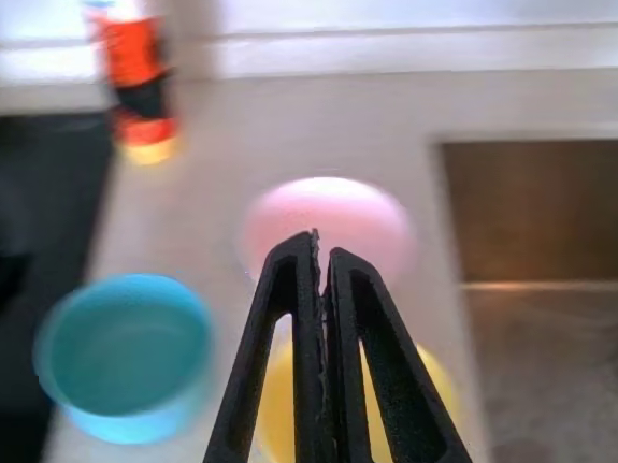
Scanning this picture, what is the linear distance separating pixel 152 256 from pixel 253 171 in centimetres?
12.9

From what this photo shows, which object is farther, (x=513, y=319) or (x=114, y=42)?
(x=513, y=319)

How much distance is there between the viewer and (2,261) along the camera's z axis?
1.775 feet

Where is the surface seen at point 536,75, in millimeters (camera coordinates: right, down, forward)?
(223, -152, 727)

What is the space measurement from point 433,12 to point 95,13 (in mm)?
329

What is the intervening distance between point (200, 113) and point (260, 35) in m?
0.096

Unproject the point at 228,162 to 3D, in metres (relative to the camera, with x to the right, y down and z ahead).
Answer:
(-0.074, -0.061, 0.631)

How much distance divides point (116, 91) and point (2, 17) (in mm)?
195

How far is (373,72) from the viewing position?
723 mm

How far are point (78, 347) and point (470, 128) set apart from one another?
1.344 ft

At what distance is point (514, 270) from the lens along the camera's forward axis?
795 mm

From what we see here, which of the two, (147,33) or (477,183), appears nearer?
(147,33)

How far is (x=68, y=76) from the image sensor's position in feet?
2.304

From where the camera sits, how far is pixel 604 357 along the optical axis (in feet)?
2.461

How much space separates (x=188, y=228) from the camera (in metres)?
0.574

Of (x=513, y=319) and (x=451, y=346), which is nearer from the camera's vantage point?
(x=451, y=346)

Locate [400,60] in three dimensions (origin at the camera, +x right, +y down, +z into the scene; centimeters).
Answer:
(8.8, -16.7, 71.6)

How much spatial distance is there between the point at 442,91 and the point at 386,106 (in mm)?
60

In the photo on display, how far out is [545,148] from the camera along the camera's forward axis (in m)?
0.685

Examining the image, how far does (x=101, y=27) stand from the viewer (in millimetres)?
520

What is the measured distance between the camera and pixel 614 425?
69.3cm
